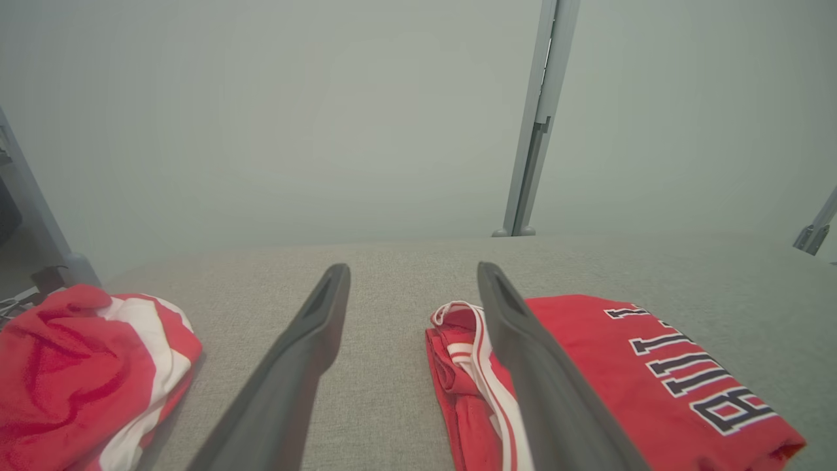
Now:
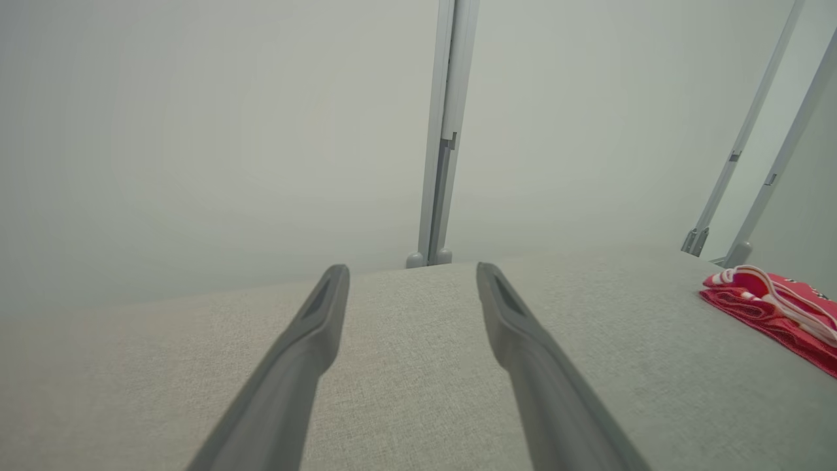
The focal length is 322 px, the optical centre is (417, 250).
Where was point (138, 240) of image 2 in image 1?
[286, 201]
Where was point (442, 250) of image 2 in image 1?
[526, 227]
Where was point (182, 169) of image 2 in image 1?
[321, 146]
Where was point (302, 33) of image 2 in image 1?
[422, 31]
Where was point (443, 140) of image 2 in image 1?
[537, 124]
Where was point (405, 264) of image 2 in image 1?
[491, 237]
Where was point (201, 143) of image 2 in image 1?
[337, 125]
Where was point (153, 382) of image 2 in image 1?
hidden
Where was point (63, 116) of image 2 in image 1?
[244, 103]
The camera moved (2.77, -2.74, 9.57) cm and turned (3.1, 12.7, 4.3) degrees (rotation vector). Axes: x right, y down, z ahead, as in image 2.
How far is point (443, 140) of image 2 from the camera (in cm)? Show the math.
Match in image 1: (537, 124)
Lens distortion: small
With the camera's turn undone = (537, 124) rotated by (-3.1, -12.7, -4.3) degrees = (451, 144)
Shift in x = 451 - 443 = 8 px, too small to triangulate
Depth: about 64.8 cm
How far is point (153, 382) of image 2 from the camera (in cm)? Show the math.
Match in image 1: hidden, so can't triangulate
Depth: about 22.5 cm
